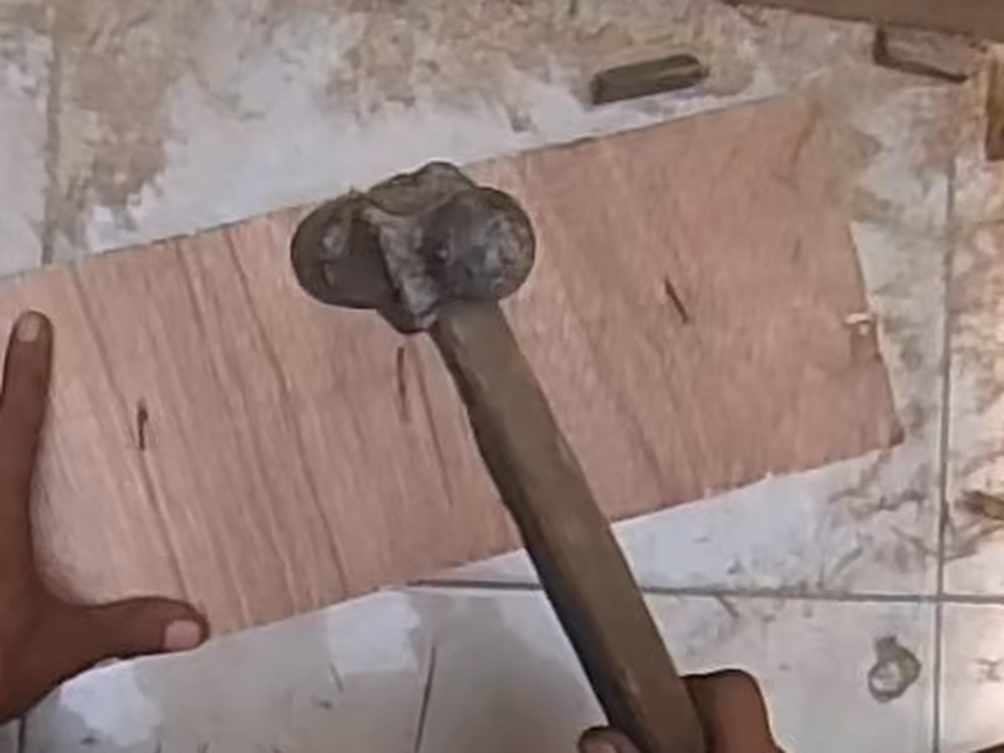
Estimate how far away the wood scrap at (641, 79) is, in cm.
57.7
